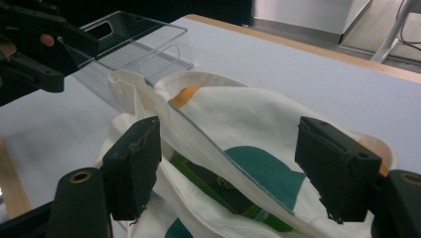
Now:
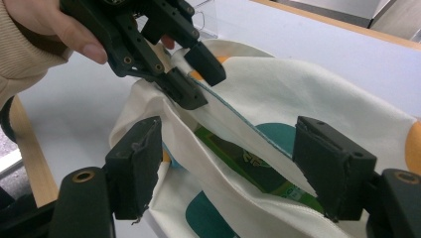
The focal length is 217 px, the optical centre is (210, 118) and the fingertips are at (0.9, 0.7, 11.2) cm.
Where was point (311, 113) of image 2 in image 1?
[275, 135]
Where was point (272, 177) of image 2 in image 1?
[242, 199]
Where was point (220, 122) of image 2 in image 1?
[193, 147]
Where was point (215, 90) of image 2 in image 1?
[189, 116]
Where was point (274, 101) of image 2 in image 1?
[242, 126]
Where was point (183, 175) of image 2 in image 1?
[161, 201]
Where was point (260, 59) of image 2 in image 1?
[228, 88]
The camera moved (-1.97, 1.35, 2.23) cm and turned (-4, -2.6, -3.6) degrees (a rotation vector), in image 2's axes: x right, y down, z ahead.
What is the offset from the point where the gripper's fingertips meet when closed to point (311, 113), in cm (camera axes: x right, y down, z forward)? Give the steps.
In image 1: (275, 135)
Lens distortion: small
Without the rotation = (275, 135) rotated by (4, 2.6, 3.6) degrees = (285, 124)
Disparity in x = 285 - 311 = -26 px
Pixels from centre = 285 - 210 = 75 px
Depth = (focal length * move right - pixels from centre * move ahead) / disparity = (217 * (-1.97) - 75 * 2.23) / (-26) = (-427.49 - 167.25) / (-26) = -594.74 / (-26) = 22.9 cm
Right of the camera = (x - centre x) * depth / focal length = (311 - 210) * 22.9 / 217 = 10.7 cm
Down from the camera = (y - centre y) * depth / focal length = (113 - 118) * 22.9 / 217 = -0.5 cm
From the fingertips = (right, down, depth) - fingertips = (10.7, -0.5, 22.9) - (0.9, 0.7, 11.2) = (9.8, -1.2, 11.7) cm
Between the fingers? no
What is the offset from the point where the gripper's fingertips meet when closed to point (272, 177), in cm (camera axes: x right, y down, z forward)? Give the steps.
In image 1: (242, 199)
Lens distortion: small
Without the rotation = (242, 199) rotated by (4, 2.6, 3.6) degrees = (247, 185)
Disparity in x = 247 - 272 = -25 px
Pixels from centre = 247 - 210 = 37 px
Depth = (focal length * move right - pixels from centre * move ahead) / disparity = (217 * (-1.97) - 37 * 2.23) / (-25) = (-427.49 - 82.51) / (-25) = -510 / (-25) = 20.4 cm
Right of the camera = (x - centre x) * depth / focal length = (272 - 210) * 20.4 / 217 = 5.8 cm
Down from the camera = (y - centre y) * depth / focal length = (177 - 118) * 20.4 / 217 = 5.5 cm
From the fingertips = (right, down, depth) - fingertips = (5.8, 5.5, 20.4) - (0.9, 0.7, 11.2) = (4.9, 4.8, 9.2) cm
Between the fingers? no
